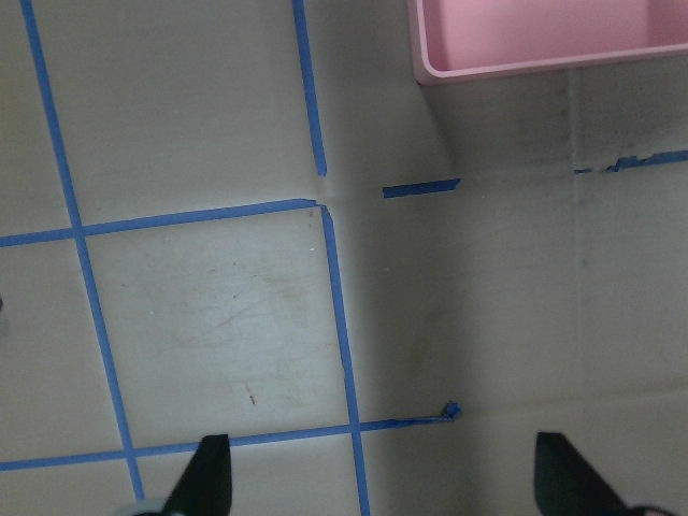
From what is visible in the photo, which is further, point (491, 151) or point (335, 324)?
point (335, 324)

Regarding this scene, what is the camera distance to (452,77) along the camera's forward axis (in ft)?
1.266

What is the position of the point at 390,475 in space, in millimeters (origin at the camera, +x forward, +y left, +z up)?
(534, -47, -231)

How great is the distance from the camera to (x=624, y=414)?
0.522 metres

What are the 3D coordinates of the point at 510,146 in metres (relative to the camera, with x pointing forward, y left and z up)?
(0.468, -0.153, 0.107)

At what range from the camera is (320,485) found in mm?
537

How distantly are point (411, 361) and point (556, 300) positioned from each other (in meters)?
0.157

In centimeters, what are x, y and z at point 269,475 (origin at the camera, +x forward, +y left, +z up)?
(53.4, 8.3, -23.1)

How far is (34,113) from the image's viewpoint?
1.510 feet

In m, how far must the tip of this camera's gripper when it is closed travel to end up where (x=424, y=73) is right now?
0.333

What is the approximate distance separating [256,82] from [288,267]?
175 mm

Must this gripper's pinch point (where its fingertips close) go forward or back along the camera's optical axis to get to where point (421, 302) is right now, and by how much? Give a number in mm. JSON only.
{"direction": "forward", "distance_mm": 337}

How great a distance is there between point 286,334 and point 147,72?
27.9cm

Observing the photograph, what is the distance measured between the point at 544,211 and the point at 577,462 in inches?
15.44

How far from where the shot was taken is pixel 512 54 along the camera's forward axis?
1.472 ft

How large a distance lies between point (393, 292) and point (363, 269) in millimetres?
39

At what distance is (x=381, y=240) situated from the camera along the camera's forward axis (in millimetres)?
485

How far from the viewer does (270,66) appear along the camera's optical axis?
45.4 centimetres

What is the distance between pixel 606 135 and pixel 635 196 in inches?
2.58

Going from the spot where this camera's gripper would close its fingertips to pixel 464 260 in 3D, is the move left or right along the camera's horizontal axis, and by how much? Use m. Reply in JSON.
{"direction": "right", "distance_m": 0.104}

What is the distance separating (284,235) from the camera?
48.4 centimetres

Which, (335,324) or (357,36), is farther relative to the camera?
(335,324)

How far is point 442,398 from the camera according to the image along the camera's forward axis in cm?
51.8

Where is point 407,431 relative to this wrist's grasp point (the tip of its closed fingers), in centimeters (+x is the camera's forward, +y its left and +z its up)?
(36.4, -5.2, -12.3)
